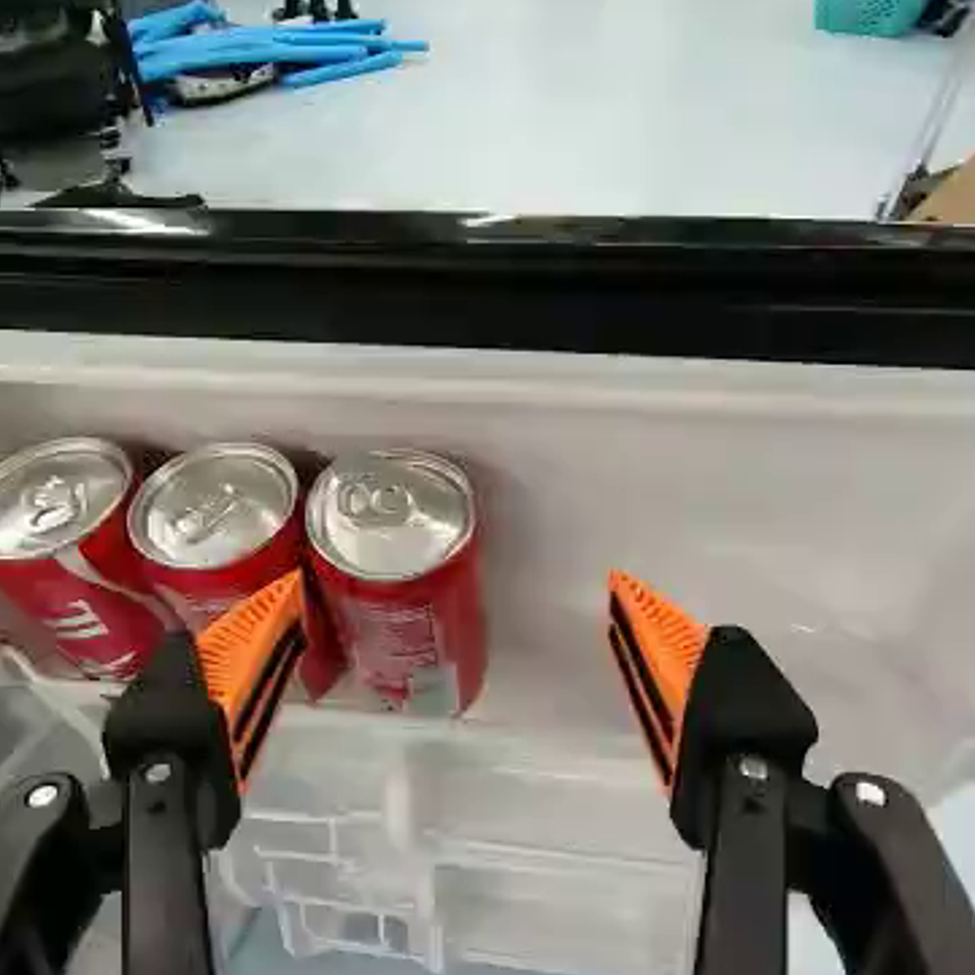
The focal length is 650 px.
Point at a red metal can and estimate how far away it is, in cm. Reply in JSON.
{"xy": [390, 517], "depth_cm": 19.8}
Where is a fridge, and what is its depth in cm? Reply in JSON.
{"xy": [914, 452], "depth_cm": 19.4}
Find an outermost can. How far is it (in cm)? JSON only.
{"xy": [217, 517], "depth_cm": 20.3}
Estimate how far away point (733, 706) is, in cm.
12.5
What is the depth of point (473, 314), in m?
0.18
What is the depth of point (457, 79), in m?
2.87
